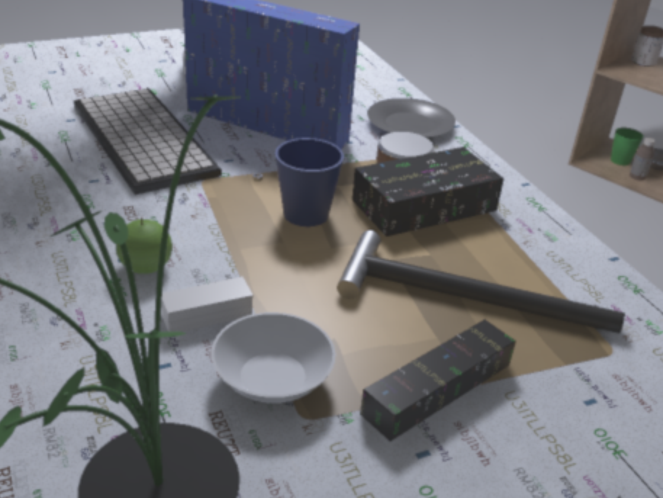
the bowl at (273, 356) distance to camera (cm) = 83.3
the plate at (411, 116) depth value (cm) = 133.3
the box at (435, 379) vs point (41, 70) closest = box at (435, 379)
closer to viewer point (462, 103) vs point (523, 217) = point (523, 217)
point (479, 382) distance from lens (cm) = 82.1
proximity winner point (141, 156) vs point (71, 299) = point (71, 299)
